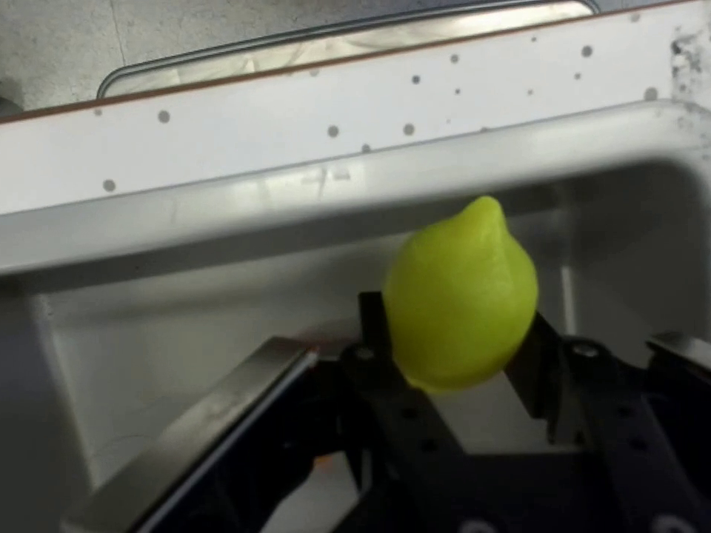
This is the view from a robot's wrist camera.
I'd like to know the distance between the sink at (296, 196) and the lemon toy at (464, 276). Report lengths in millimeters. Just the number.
48
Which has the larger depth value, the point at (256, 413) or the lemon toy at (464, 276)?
lemon toy at (464, 276)
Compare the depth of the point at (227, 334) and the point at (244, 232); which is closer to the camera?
point at (244, 232)
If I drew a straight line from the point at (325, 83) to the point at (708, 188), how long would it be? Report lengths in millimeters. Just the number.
91
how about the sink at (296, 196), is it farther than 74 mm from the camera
Yes
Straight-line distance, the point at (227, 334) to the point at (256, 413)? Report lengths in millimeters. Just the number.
110
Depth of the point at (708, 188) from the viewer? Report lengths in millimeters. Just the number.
118
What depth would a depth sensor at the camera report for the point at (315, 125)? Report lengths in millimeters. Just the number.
138
